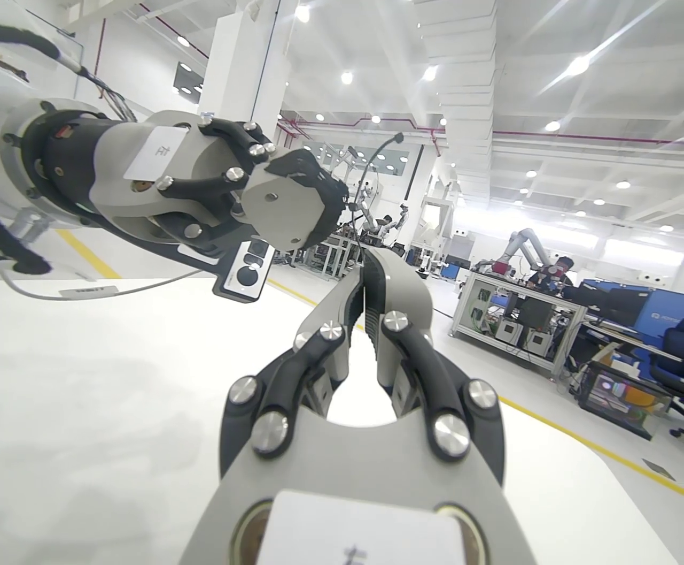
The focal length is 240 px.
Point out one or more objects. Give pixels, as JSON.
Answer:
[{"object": "tie", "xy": [369, 166]}]

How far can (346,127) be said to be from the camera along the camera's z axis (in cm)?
662.7

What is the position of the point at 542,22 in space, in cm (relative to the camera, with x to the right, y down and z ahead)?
(239.6, -322.1, 317.1)

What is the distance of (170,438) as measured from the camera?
0.814 ft

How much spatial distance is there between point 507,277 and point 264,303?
340.1cm

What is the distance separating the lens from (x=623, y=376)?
2192 mm

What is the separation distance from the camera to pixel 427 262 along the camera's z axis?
6587 mm

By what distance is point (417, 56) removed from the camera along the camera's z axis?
390.3cm

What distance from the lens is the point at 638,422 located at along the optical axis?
2148mm

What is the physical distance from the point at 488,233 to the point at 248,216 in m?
7.199

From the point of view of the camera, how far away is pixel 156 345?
1.231ft

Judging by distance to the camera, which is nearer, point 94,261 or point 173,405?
point 173,405

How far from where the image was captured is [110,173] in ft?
0.399

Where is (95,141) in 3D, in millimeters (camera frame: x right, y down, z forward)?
(-138, -63, 123)

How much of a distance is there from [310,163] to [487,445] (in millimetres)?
121

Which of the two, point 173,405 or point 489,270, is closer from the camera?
point 173,405

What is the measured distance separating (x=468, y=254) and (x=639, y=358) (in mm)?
4206

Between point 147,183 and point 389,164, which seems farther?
point 389,164
